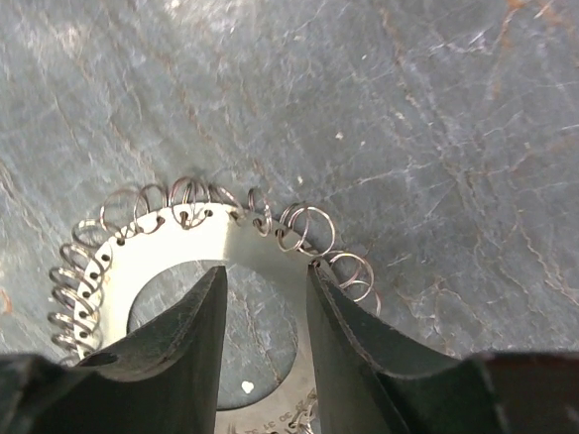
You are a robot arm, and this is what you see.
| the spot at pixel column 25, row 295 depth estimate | 20.8 cm |
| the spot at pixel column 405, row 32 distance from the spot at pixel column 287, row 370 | 16.9 cm |
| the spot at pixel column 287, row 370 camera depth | 22.0 cm |
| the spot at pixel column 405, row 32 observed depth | 18.0 cm |
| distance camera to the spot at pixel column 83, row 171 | 19.3 cm |
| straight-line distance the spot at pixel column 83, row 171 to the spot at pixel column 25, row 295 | 7.3 cm |
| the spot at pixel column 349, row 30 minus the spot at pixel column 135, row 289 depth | -2.7 cm |
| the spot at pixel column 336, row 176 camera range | 19.5 cm |
